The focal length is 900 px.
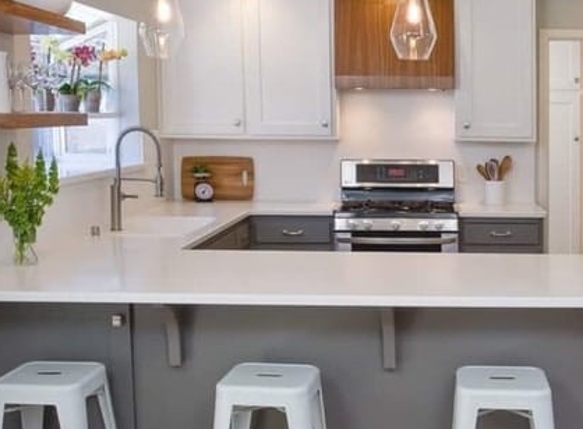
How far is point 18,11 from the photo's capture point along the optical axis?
2842mm

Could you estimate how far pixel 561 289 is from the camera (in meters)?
2.61

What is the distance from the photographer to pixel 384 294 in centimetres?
258

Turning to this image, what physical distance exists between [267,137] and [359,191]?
2.09 ft

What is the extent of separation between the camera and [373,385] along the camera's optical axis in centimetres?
290

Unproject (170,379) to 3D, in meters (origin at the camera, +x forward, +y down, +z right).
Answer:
(2.97, 0.54, -0.39)

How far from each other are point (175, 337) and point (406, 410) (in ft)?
2.55

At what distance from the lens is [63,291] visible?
8.83 feet

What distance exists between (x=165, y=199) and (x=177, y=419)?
2483mm

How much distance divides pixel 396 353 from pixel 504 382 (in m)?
0.41

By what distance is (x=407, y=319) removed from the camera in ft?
9.40

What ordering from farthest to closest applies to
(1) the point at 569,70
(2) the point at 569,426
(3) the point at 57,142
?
(1) the point at 569,70, (3) the point at 57,142, (2) the point at 569,426

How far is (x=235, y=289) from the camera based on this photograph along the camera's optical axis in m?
2.66

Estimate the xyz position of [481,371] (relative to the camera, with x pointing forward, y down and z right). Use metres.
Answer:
(2.68, 0.47, 0.57)

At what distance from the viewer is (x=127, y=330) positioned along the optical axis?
9.74ft

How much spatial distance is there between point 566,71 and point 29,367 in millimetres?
5033

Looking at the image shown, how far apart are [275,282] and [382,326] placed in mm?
360

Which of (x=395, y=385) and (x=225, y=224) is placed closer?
(x=395, y=385)

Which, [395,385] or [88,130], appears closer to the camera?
[395,385]

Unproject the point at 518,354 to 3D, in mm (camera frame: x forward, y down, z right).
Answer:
(2832, 448, 724)

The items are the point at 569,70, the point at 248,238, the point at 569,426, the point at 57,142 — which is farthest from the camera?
the point at 569,70

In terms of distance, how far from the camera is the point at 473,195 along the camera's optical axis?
5273mm

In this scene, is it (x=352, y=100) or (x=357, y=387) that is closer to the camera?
(x=357, y=387)
